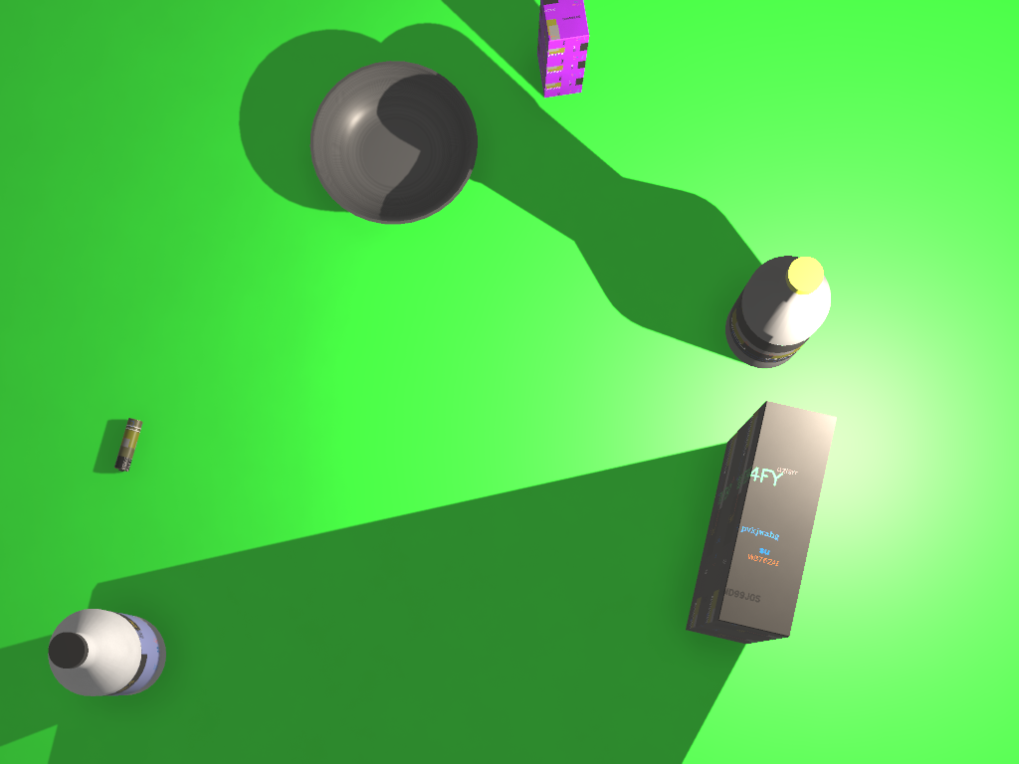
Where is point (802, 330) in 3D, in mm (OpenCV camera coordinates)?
(260, -45, 1999)

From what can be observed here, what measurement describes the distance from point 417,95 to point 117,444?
44.8 centimetres

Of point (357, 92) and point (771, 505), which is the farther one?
point (357, 92)

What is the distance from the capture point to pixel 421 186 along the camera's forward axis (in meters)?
2.210

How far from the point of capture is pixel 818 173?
2.218 meters

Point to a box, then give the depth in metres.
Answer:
(562, 46), 2.054 metres

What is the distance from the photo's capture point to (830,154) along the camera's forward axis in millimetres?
2221

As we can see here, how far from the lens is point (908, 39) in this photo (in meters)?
2.237

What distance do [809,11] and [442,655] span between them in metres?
0.731

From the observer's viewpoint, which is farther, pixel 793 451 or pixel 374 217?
pixel 374 217

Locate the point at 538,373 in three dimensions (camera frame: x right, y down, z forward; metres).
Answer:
(0.029, -0.008, 2.191)

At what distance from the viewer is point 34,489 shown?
2173 millimetres

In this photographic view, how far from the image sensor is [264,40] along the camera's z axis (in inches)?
87.94

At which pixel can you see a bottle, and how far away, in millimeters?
(105, 654), 1926 millimeters

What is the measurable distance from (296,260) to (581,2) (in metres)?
0.391

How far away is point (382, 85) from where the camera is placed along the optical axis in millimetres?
2205

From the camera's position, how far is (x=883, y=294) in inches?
86.72

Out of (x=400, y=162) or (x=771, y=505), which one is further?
(x=400, y=162)

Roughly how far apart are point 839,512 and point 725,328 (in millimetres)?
209
